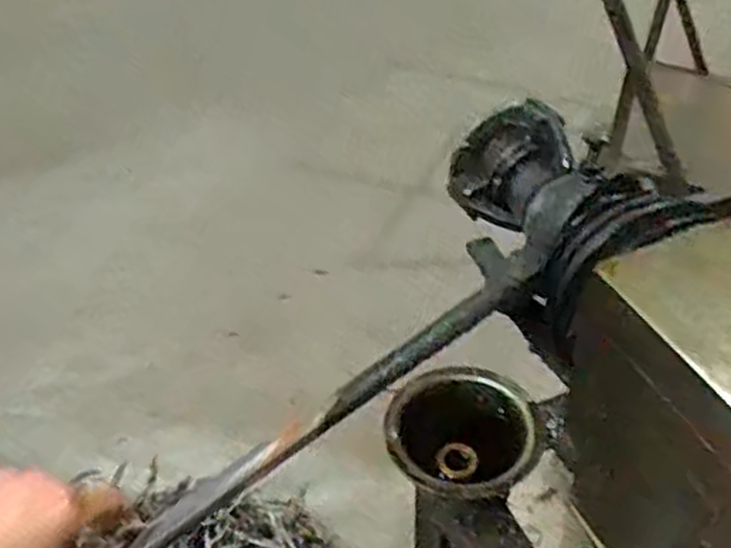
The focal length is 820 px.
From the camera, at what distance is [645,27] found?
2219mm

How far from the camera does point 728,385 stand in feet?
1.338

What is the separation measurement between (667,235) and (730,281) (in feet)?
0.161

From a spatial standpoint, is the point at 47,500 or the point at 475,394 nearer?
the point at 47,500

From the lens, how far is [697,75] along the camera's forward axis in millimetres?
2500

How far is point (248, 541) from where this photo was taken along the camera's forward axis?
4.383 ft

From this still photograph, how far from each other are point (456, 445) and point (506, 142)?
264 millimetres

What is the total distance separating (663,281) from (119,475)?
1394mm

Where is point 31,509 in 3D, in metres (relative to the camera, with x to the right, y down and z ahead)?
(-0.162, 0.115, 0.408)

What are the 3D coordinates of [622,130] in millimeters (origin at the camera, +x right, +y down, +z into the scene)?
(608, -338, 1905)

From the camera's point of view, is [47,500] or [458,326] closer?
[47,500]

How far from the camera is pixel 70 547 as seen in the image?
418mm

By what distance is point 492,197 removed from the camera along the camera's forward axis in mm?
658

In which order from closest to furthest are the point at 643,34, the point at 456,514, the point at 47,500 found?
1. the point at 47,500
2. the point at 456,514
3. the point at 643,34

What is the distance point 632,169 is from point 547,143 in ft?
3.766

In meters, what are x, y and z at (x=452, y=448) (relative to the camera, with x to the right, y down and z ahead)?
(0.076, 0.151, 0.707)

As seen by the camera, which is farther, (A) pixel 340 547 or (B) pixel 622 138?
(B) pixel 622 138

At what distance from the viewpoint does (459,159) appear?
2.252ft

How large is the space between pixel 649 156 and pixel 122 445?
1.368m

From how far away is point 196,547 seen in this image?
1.307 metres

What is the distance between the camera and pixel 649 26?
222.3 cm

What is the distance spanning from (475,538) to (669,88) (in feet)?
7.100

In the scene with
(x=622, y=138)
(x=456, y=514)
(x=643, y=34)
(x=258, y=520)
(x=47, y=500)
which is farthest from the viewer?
(x=643, y=34)
